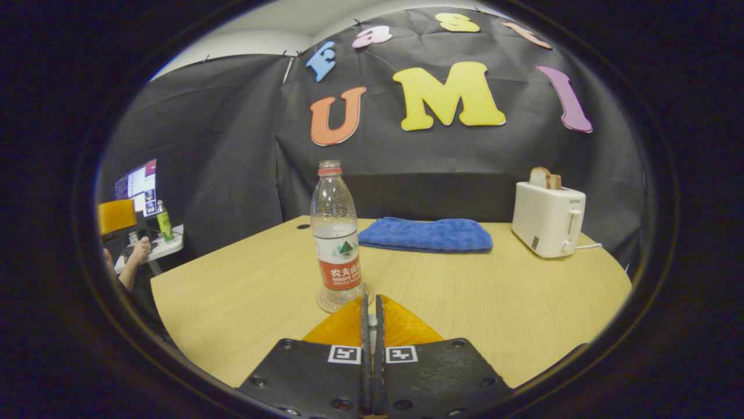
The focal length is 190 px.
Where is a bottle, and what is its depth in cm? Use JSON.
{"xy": [332, 205], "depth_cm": 21.8}
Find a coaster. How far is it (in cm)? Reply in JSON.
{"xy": [329, 307], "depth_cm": 24.2}
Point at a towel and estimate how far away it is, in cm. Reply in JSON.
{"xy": [453, 234], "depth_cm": 44.7}
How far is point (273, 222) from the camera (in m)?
0.992
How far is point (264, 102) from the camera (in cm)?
82.7
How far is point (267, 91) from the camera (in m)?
0.820
